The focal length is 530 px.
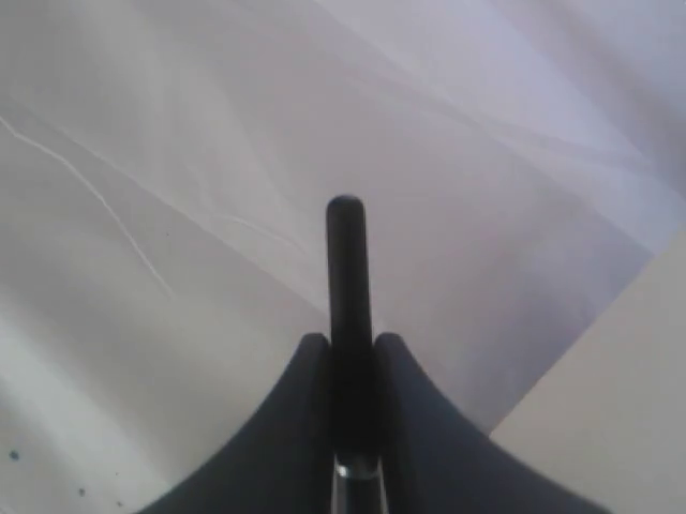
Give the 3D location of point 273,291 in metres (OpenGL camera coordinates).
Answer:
(-0.068, -0.058, -0.529)

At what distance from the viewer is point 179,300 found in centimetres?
52.7

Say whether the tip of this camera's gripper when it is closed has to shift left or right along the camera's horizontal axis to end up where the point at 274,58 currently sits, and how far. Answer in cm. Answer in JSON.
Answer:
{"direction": "left", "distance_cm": 6.3}

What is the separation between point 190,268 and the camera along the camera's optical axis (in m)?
0.521

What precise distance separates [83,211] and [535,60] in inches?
17.73

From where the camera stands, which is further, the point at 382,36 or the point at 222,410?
the point at 222,410

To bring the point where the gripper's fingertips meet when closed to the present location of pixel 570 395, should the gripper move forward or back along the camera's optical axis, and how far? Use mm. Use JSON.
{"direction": "forward", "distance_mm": 311}

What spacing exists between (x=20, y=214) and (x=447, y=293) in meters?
0.422

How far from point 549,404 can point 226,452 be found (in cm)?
42.8

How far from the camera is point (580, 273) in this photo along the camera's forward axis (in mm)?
538

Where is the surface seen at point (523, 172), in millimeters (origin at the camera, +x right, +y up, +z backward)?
(177, 60, -516)

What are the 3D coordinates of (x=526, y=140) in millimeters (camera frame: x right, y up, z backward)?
(178, 90, -510)

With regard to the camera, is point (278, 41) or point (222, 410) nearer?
point (278, 41)

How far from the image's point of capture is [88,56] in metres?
0.482

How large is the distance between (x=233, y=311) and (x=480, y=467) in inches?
18.99

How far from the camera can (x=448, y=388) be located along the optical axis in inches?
21.97

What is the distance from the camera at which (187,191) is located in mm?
506

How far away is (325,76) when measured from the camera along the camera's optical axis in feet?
1.610

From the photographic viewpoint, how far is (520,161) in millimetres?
514

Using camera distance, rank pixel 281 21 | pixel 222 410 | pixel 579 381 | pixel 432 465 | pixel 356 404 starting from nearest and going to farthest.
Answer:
pixel 432 465, pixel 356 404, pixel 579 381, pixel 281 21, pixel 222 410

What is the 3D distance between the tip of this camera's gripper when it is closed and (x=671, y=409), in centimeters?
32.5

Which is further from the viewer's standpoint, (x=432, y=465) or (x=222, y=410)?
(x=222, y=410)

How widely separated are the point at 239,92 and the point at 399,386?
1.449ft

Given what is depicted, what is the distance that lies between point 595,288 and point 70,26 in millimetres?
559

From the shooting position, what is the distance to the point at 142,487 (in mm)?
574

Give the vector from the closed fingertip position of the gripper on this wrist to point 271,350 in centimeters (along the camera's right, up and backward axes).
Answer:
(-7.4, -8.6, -42.1)

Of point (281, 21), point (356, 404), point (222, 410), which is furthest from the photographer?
point (222, 410)
